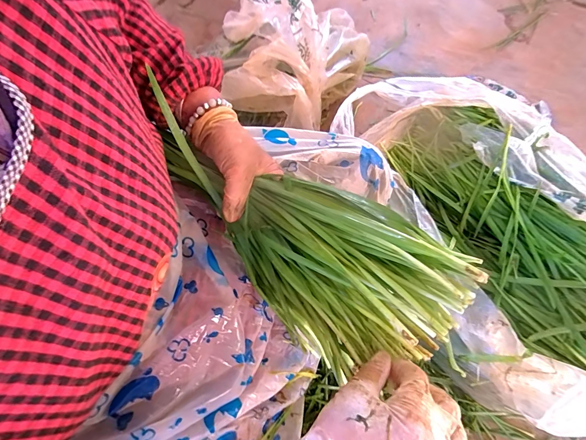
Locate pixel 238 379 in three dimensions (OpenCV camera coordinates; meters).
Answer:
(-0.063, 0.185, 0.364)

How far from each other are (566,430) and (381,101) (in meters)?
0.919

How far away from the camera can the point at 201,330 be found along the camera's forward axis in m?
0.333

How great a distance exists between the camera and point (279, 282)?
35.2 centimetres

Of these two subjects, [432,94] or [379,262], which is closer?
[379,262]

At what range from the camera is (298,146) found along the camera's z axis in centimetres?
45.2

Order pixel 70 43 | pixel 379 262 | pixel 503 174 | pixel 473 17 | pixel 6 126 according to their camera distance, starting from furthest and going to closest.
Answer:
1. pixel 473 17
2. pixel 503 174
3. pixel 379 262
4. pixel 70 43
5. pixel 6 126

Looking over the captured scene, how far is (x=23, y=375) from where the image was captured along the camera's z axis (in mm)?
161

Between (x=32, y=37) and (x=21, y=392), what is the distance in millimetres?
190

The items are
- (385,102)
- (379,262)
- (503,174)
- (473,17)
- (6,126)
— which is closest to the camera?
(6,126)

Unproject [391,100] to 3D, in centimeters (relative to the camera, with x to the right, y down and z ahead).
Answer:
(31.1, -37.8, 102.8)

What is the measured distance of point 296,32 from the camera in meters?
0.667

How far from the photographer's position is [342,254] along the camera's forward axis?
290mm

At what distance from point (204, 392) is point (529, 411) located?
38.8 centimetres

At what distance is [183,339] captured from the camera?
0.320 meters

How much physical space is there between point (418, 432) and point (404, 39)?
1.340 metres

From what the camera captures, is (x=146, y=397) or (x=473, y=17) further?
(x=473, y=17)

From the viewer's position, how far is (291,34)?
0.674 metres

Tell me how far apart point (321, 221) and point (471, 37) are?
1286 millimetres

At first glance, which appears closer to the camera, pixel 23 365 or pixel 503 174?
pixel 23 365

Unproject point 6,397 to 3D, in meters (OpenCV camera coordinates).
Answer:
(-0.145, 0.090, 0.157)

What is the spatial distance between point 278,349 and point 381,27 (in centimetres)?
126.6

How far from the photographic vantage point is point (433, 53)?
117.9cm
